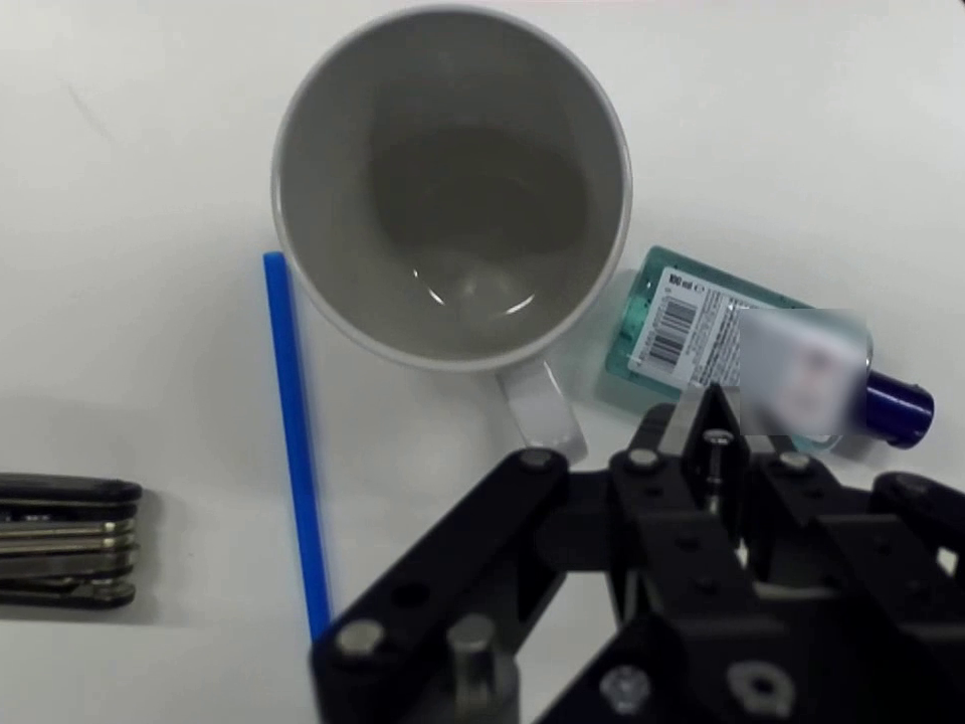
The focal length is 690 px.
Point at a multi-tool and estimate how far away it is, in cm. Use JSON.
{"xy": [28, 534], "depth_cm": 23.6}
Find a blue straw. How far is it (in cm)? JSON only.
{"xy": [287, 313], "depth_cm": 26.5}
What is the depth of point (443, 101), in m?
0.205
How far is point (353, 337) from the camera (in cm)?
17.0
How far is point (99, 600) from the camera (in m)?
0.243
